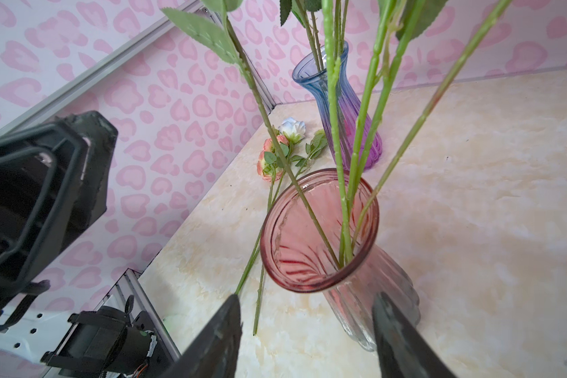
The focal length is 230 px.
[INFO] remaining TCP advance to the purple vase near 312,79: 12.2 inches
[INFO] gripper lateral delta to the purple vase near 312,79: 0.6 inches right
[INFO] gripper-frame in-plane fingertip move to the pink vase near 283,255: 0.6 inches left, 1.9 inches down
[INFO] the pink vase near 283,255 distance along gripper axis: 3.0 inches
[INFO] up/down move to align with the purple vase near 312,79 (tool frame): 2.2 inches up
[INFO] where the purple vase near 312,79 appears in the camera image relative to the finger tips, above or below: above
